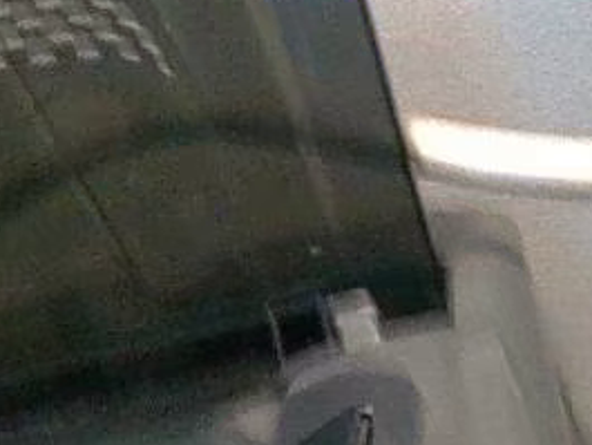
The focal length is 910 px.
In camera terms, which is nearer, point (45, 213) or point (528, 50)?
point (45, 213)

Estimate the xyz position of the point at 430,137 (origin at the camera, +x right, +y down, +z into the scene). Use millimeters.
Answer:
(49, -31, 328)

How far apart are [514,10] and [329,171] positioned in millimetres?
181

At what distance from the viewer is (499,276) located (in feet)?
1.090

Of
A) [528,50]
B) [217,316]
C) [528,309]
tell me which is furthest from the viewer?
[528,50]

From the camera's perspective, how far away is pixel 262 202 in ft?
1.136

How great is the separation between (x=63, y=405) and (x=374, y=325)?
0.449 ft

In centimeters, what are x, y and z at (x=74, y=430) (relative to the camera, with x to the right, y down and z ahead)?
(-9.0, 8.5, 37.4)

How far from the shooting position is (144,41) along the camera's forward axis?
1.110ft

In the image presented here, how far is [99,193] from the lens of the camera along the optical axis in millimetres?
362

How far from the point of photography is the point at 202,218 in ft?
1.164

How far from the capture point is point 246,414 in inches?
13.67

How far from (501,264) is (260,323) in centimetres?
9.6

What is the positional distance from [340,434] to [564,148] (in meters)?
0.247

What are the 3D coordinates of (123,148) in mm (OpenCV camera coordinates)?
(-64, -27, 354)

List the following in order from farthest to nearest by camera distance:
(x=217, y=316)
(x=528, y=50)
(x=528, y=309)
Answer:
(x=528, y=50) → (x=217, y=316) → (x=528, y=309)

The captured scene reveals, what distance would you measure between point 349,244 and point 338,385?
5.5 cm

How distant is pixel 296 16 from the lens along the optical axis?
1.056ft

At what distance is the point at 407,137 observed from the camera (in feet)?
1.073

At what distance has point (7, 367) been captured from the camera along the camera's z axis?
0.386 meters

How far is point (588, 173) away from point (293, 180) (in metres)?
0.108

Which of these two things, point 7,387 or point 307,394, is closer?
point 307,394
